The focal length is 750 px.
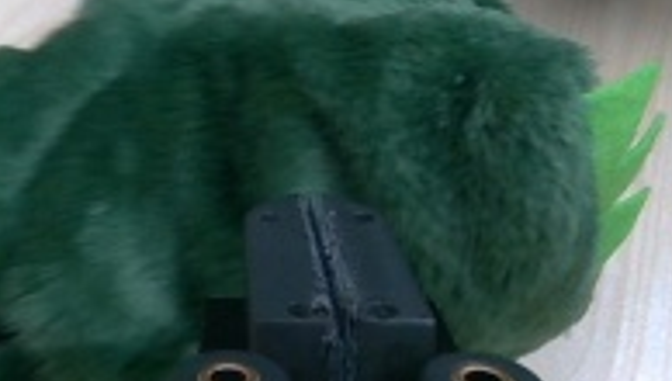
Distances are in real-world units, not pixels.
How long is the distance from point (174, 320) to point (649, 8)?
0.263m

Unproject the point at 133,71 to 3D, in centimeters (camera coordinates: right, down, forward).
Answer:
(-3.9, -2.3, 14.1)

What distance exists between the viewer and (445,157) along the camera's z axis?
129 millimetres

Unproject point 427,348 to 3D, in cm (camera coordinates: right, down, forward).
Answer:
(0.9, 1.7, 8.0)

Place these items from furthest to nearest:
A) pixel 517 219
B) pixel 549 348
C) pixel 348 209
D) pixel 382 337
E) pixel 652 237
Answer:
pixel 652 237, pixel 549 348, pixel 517 219, pixel 348 209, pixel 382 337

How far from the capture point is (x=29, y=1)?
0.256 m

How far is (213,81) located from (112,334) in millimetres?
49

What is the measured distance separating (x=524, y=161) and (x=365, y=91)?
0.028 meters

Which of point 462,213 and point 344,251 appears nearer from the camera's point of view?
point 344,251

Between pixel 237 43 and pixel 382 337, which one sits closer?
pixel 382 337

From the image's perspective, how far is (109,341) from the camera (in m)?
0.124

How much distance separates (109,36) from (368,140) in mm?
57

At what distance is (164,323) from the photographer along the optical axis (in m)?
0.120

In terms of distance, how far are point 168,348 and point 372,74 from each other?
57 millimetres

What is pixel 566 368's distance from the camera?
0.199 meters

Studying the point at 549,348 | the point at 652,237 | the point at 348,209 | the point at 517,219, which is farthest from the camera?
the point at 652,237

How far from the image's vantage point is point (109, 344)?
0.124m

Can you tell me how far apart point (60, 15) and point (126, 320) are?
165 millimetres

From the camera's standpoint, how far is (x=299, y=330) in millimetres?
78

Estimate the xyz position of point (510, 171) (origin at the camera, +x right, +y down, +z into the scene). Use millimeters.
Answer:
(28, -3, 126)

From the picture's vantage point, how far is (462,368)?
0.076m

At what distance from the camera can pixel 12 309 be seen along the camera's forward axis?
0.425ft

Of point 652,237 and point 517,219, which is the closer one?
point 517,219
